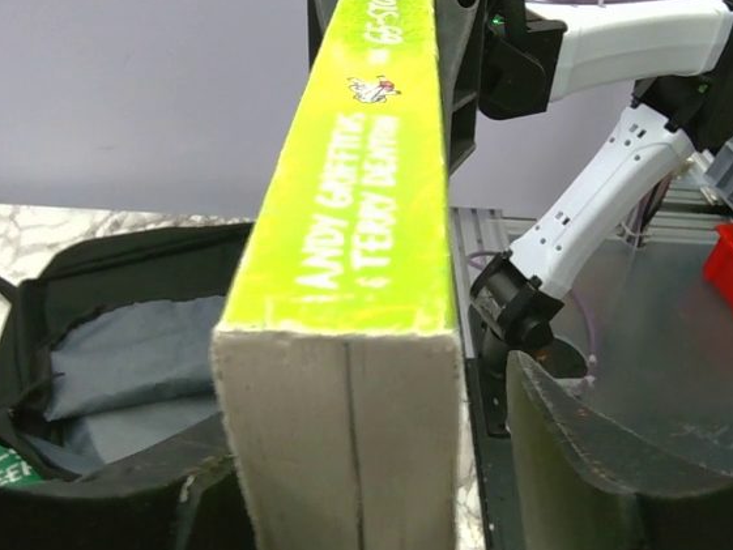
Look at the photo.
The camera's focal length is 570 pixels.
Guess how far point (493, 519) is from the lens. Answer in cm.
51.9

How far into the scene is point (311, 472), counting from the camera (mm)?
68

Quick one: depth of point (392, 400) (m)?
0.060

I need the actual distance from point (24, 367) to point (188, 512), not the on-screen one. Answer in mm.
560

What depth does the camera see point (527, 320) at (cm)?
55.1

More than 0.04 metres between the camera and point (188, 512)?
Yes

